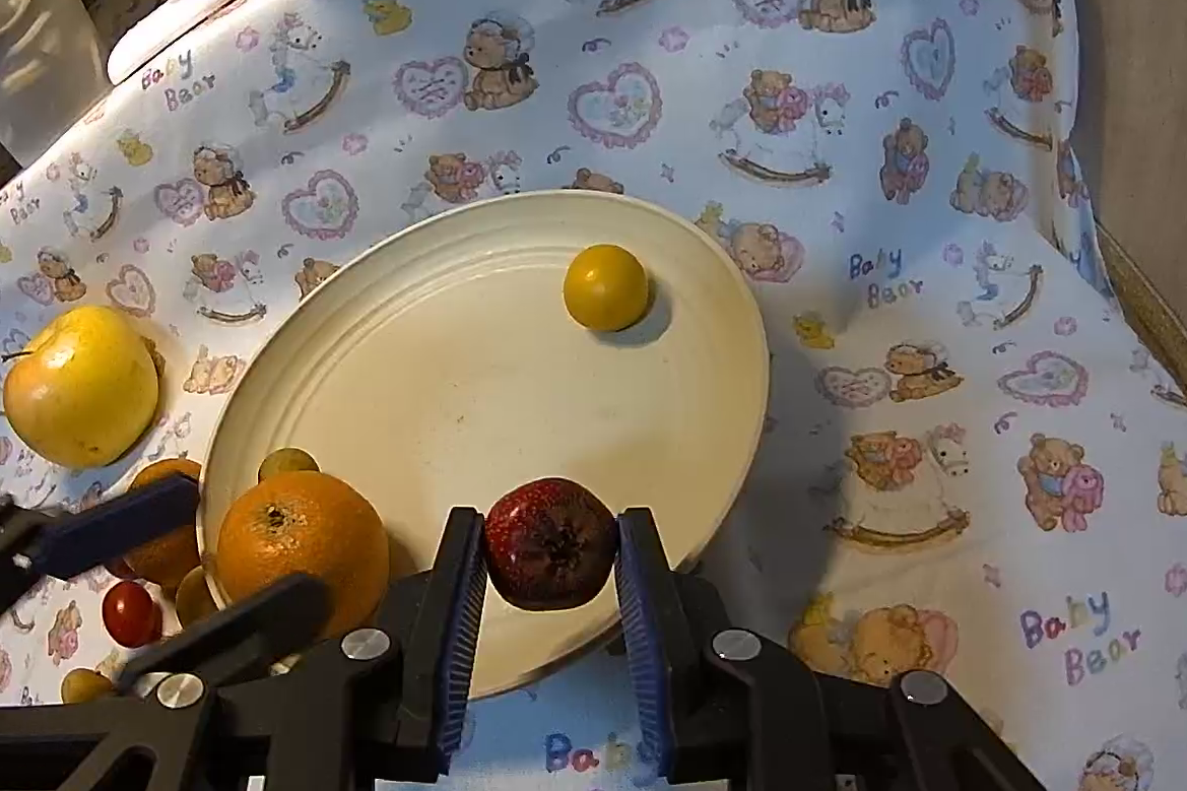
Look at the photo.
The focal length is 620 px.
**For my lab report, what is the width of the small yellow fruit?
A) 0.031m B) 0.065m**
A)

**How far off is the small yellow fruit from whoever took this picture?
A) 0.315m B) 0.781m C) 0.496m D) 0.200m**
D)

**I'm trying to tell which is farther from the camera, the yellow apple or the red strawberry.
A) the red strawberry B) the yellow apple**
B)

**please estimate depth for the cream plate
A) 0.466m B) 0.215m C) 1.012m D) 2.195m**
B)

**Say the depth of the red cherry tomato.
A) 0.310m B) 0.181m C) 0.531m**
B)

